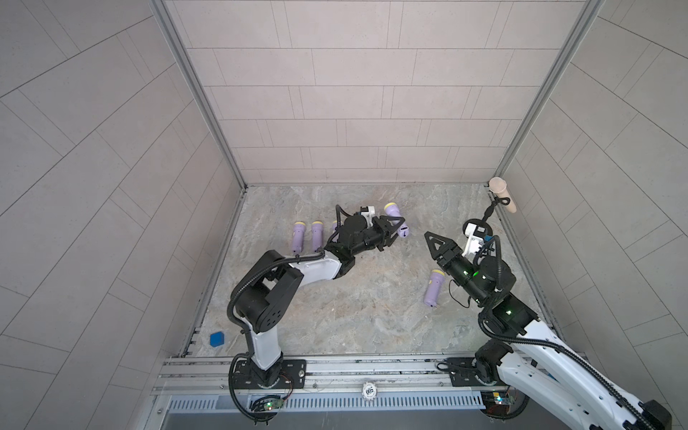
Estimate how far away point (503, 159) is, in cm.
113.5
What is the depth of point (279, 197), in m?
1.15
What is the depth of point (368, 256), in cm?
97.9
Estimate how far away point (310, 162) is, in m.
1.16
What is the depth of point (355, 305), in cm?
86.4
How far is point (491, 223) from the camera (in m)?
1.07
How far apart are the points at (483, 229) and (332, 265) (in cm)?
37.7
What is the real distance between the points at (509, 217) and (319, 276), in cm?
92.2
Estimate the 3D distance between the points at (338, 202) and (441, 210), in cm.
44.0
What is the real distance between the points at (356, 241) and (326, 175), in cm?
58.1
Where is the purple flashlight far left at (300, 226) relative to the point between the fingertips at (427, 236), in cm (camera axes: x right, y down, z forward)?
-40.7, -0.3, 29.4
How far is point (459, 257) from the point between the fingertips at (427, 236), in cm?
10.4
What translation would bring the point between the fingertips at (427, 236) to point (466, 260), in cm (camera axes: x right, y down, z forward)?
7.4, 4.8, -7.5
